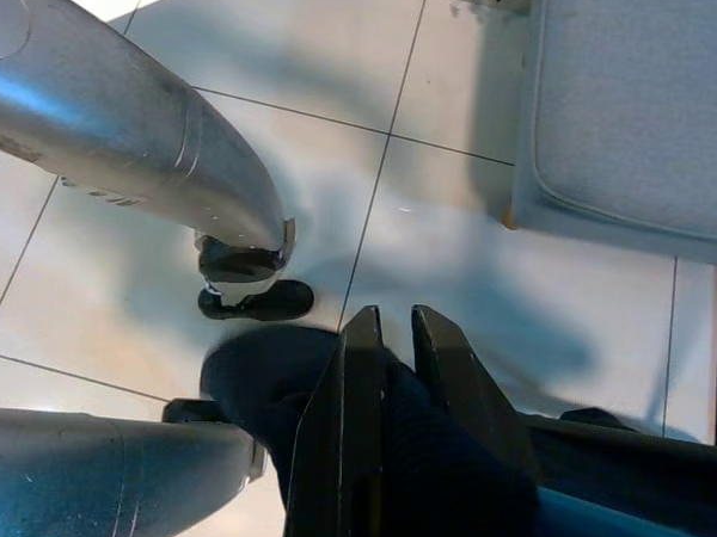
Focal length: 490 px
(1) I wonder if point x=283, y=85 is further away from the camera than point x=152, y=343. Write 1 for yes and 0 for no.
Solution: 1
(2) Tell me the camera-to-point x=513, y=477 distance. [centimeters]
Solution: 7 cm
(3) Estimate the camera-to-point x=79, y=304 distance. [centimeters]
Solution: 76 cm
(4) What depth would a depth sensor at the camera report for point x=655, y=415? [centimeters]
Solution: 79 cm
